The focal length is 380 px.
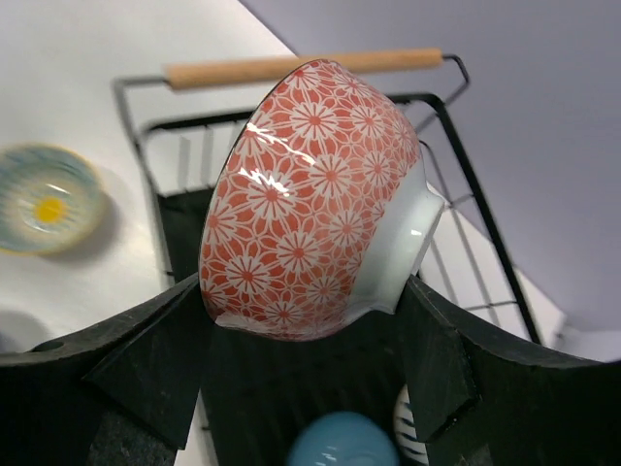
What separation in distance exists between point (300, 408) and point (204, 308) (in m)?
0.34

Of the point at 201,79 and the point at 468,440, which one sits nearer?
the point at 468,440

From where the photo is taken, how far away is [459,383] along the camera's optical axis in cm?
7.8

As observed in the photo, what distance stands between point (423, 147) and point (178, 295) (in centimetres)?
51.3

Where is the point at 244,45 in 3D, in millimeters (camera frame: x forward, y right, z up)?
(574, -112, 282)

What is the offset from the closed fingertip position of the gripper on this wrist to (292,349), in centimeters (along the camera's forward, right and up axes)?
(29.2, -2.4, -11.9)

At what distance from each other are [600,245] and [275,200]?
54.1cm

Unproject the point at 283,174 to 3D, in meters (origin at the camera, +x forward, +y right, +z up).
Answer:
(0.109, -0.010, 0.016)

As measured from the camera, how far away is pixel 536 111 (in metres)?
0.43

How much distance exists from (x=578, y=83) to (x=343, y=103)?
382mm

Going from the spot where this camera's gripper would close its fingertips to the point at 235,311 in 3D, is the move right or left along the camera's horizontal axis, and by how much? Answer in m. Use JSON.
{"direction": "left", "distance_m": 0.021}

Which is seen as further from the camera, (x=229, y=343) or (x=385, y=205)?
(x=229, y=343)

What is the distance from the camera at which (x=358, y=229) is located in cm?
11.5

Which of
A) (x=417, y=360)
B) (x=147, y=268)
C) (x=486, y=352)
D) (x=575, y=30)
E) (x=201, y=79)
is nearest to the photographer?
(x=486, y=352)

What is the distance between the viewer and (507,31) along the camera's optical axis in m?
0.39

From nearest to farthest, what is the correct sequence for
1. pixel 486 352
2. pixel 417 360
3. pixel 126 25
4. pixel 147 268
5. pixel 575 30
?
1. pixel 486 352
2. pixel 417 360
3. pixel 575 30
4. pixel 147 268
5. pixel 126 25

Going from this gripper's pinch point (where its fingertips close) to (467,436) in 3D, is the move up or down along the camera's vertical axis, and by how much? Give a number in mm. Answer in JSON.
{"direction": "down", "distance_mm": 22}

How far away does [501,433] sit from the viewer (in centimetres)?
6.3

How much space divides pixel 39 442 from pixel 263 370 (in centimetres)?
38.4

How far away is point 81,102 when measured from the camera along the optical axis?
0.48m

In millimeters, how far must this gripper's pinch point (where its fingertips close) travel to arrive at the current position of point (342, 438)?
288

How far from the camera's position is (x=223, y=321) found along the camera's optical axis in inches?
5.13

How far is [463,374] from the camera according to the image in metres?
0.08

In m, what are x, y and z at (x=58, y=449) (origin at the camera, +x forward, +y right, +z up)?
(0.065, -0.045, -0.038)

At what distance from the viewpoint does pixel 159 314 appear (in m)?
0.10

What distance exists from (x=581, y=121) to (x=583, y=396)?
18.02 inches
